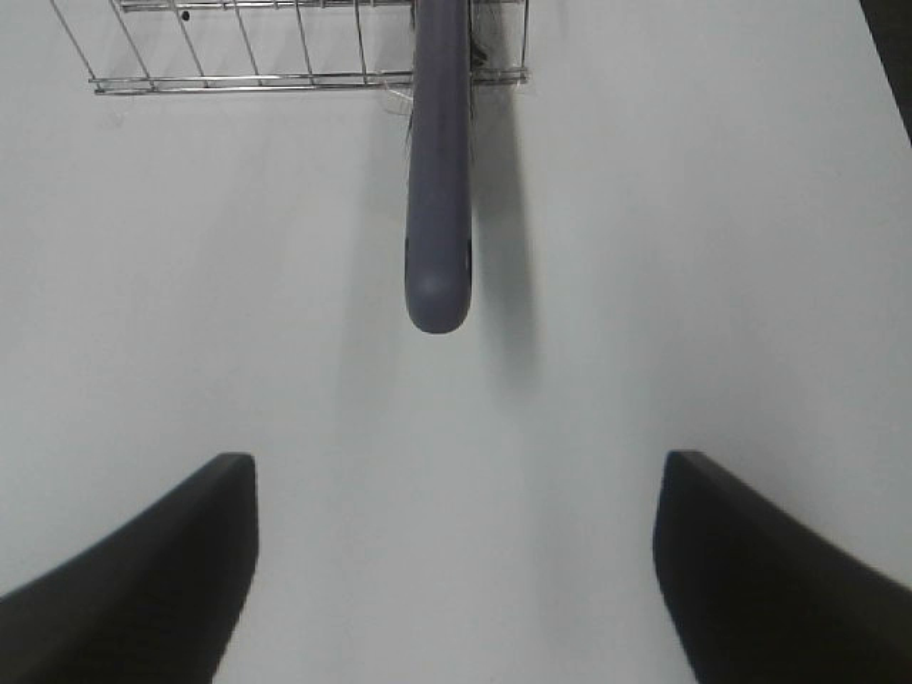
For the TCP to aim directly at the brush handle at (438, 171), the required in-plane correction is 0 centimeters to the left and 2 centimeters up.
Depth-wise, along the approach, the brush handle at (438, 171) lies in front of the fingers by 20 centimeters.
